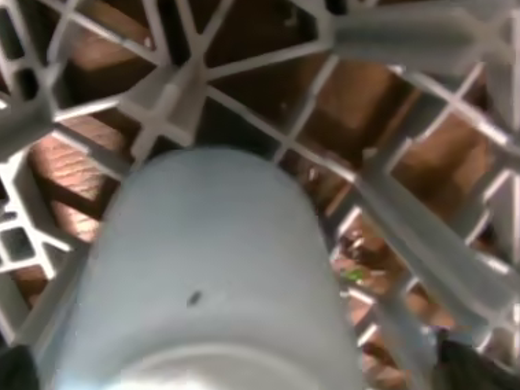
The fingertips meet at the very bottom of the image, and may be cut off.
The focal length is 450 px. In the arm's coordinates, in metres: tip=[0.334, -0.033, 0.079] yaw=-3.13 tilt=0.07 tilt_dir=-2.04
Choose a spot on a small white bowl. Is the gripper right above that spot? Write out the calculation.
Small white bowl: pixel (205, 290)
Going straight down, the gripper lands at: (220, 238)
Offset right in the picture ≈ -0.004 m
Offset up in the picture ≈ 0.026 m (measured in the arm's xy plane; from this camera angle, the point appears below the landing spot)
Picture right, in the arm's axes = (cos(yaw), sin(yaw)) = (cos(-3.13), sin(-3.13)) = (-1.000, -0.012)
Picture up, in the arm's axes = (-sin(yaw), cos(yaw)) = (0.012, -1.000)
Move = offset right × picture right + offset up × picture up = -0.004 × (-1.000, -0.012) + 0.026 × (0.012, -1.000) = (0.004, -0.026) m
Target = tip + move = (0.334, -0.033) + (0.004, -0.026) = (0.338, -0.059) m
Distance to move = √(0.004² + (-0.026)²) = 0.026 m
Lined up (within 0.02 m)? 0.026 ≥ 0.02, so no
